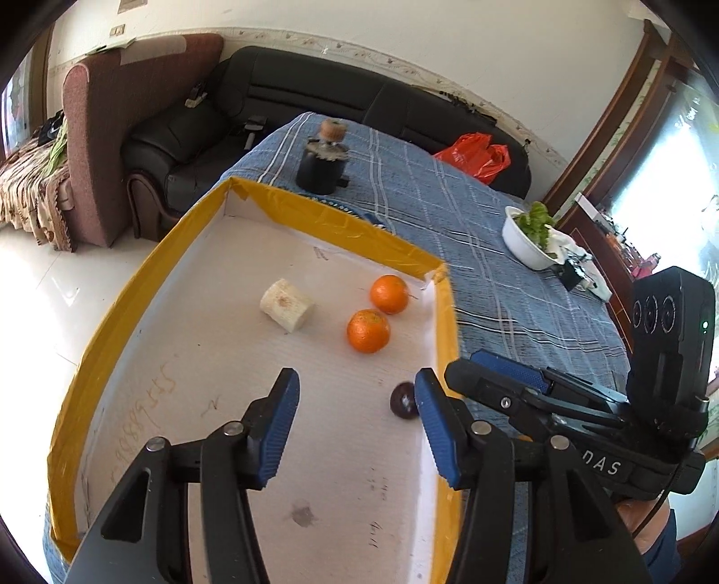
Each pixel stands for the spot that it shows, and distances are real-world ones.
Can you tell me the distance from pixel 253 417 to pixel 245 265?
0.16 metres

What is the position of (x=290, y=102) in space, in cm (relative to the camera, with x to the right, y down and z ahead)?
(-33.6, -99.6, 107.9)

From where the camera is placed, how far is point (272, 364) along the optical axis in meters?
0.18

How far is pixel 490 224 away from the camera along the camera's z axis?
0.48 meters

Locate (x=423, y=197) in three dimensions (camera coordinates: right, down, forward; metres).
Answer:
(0.112, -0.178, 0.436)

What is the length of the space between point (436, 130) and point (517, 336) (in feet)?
4.30

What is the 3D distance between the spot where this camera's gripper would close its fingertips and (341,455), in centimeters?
7.5

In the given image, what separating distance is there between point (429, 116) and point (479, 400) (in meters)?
1.48

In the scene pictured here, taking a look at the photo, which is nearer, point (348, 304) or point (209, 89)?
point (348, 304)

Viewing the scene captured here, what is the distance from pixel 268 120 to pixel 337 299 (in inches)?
51.95

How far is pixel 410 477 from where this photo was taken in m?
0.17

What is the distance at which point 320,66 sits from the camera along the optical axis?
0.99m

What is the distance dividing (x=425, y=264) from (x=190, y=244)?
0.723 ft

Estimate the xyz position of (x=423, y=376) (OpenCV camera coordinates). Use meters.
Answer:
(0.028, 0.031, 0.111)

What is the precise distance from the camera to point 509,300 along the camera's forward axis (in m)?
0.35

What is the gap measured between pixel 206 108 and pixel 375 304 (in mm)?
1405

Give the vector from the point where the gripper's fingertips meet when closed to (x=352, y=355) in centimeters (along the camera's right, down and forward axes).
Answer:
(-0.3, 0.6, 8.2)

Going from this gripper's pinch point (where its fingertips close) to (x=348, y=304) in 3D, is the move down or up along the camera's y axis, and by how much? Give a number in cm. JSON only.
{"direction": "up", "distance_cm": 3.4}

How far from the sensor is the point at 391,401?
19.8 cm

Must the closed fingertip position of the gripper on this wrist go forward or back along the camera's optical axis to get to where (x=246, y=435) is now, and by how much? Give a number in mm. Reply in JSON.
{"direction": "back", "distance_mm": 58}

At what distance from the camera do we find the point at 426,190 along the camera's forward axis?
1.515 ft

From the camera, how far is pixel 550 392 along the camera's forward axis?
147mm

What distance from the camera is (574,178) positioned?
122.2cm

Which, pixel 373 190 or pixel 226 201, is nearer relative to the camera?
pixel 226 201

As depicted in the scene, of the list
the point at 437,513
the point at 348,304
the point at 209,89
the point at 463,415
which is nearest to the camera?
the point at 463,415

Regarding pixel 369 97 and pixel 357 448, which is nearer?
pixel 357 448

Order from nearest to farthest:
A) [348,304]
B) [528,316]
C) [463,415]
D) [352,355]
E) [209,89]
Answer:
1. [463,415]
2. [352,355]
3. [348,304]
4. [528,316]
5. [209,89]
